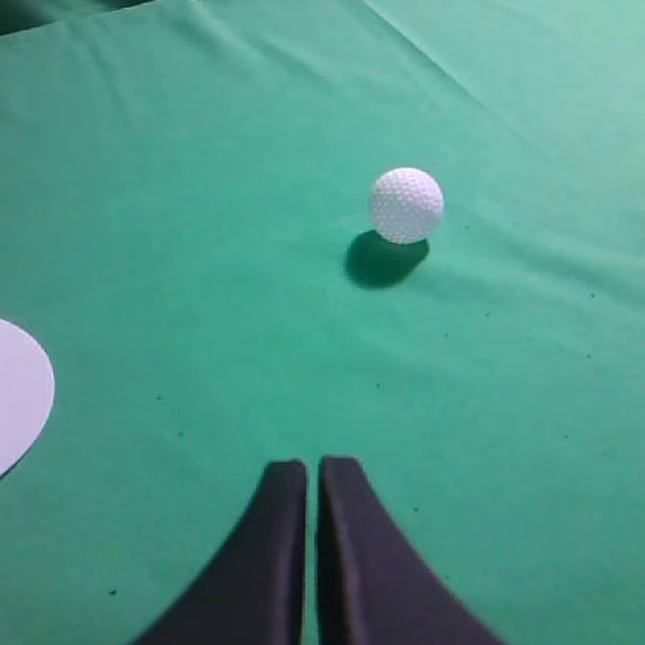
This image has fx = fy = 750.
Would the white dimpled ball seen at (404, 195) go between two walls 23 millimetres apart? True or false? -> False.
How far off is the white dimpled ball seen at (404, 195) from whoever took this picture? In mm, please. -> 378
